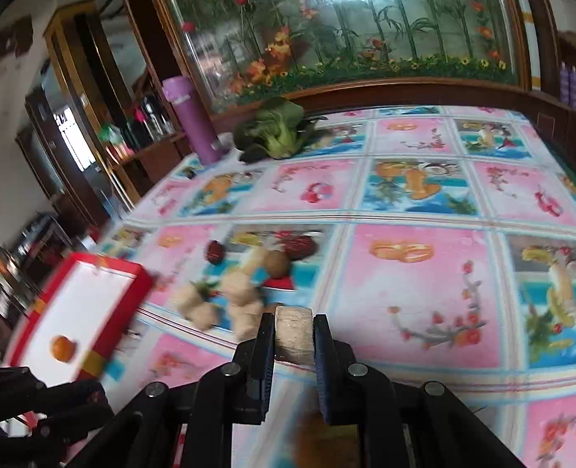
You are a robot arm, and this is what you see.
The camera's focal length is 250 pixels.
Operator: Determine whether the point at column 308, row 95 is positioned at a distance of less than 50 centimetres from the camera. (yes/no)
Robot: no
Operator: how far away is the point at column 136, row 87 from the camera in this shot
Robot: 164.4 centimetres
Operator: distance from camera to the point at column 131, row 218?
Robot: 43.1 centimetres
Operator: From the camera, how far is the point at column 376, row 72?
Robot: 97.5 centimetres
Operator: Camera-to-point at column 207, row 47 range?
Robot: 111.2 centimetres
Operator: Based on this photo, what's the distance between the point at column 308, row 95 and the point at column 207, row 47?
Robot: 69.4 centimetres
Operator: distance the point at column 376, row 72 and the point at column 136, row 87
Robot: 192.1 centimetres
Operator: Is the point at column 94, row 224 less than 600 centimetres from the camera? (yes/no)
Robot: yes
